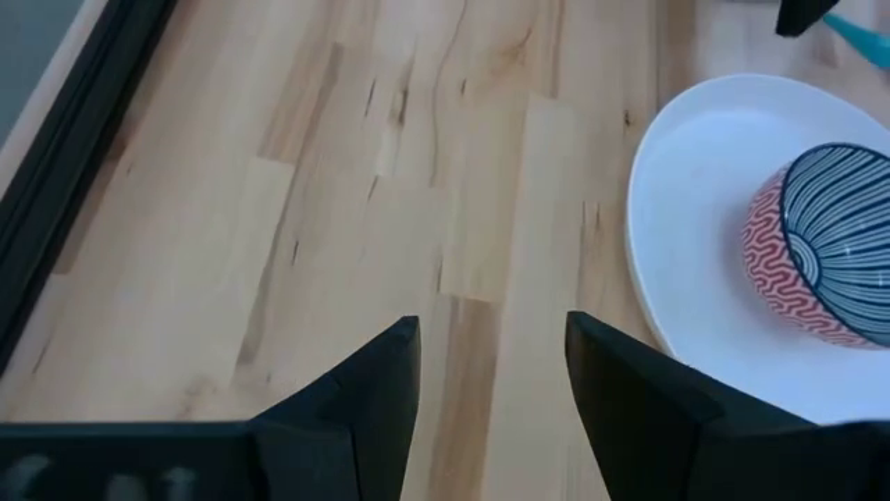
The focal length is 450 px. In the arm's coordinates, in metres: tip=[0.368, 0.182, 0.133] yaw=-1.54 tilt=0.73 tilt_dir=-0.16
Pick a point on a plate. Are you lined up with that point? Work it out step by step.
Plate: at (696, 209)
Spot straight below the gripper: (426, 384)
Error right in the image ≈ 0.181 m
Error up in the image ≈ 0.114 m
Image right, in the arm's axes = (cos(yaw), sin(yaw)) = (cos(-1.54), sin(-1.54)) = (0.031, -1.000)
Image up, in the arm's axes = (-sin(yaw), cos(yaw)) = (1.000, 0.031)
Move = error right * image right + error up * image up = 0.181 * (0.031, -1.000) + 0.114 * (1.000, 0.031) = (0.120, -0.177) m
Goal = tip + move = (0.368, 0.182) + (0.120, -0.177) = (0.488, 0.005) m
Length of the move = sqrt(0.120^2 + (-0.177)^2) = 0.214 m
Lined up (within 0.02 m)? 0.214 >= 0.02, so no
